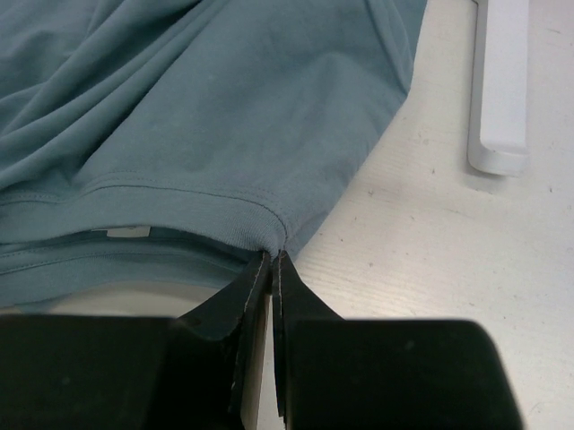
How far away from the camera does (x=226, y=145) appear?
188mm

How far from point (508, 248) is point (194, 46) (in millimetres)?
231

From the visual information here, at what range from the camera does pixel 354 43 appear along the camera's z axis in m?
0.223

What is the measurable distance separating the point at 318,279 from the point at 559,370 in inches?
6.06

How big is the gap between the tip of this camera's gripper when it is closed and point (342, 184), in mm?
76

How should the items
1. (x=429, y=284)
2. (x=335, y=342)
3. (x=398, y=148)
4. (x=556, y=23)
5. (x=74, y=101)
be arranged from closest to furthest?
(x=335, y=342), (x=74, y=101), (x=429, y=284), (x=398, y=148), (x=556, y=23)

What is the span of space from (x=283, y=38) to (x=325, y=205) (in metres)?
0.102

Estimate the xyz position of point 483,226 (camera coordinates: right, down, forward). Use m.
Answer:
(0.131, 0.004, 0.232)

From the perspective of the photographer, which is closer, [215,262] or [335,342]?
[335,342]

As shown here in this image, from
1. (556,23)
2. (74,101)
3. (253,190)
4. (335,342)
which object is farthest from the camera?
(556,23)

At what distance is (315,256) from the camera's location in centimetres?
22.3

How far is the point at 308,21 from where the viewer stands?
20.9cm

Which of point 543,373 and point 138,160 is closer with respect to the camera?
point 138,160

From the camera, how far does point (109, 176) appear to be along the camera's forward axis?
178 mm

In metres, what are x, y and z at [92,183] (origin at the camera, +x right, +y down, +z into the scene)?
(-0.102, -0.019, 0.182)

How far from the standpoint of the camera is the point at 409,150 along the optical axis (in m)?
0.246

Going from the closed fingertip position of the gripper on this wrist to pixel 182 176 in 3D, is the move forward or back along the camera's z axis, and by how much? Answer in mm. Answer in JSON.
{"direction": "forward", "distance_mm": 26}

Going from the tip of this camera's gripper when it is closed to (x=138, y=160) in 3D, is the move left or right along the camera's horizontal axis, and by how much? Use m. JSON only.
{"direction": "left", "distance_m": 0.069}

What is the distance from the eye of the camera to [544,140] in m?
0.252

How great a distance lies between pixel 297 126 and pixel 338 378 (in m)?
0.183

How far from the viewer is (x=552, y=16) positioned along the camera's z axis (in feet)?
0.930

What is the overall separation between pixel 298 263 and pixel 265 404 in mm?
154

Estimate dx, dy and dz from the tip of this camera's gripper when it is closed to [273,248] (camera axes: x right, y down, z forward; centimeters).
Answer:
(0.0, -0.4, 1.3)

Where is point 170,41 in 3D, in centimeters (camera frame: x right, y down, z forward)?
(-6.6, -10.2, 19.8)

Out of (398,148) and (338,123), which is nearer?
(338,123)

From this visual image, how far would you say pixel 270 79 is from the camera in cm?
20.4

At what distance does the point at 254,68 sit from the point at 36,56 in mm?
136
